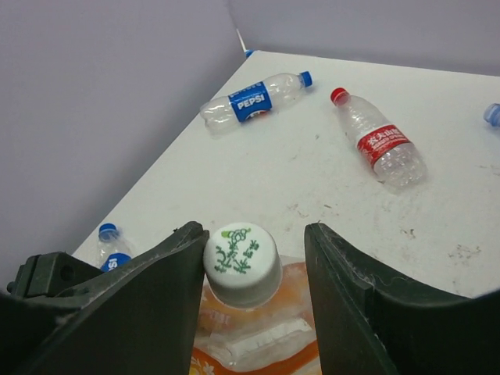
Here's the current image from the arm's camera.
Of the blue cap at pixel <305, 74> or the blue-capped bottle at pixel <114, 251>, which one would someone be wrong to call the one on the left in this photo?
The blue cap

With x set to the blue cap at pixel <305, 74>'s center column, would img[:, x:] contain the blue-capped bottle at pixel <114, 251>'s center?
No

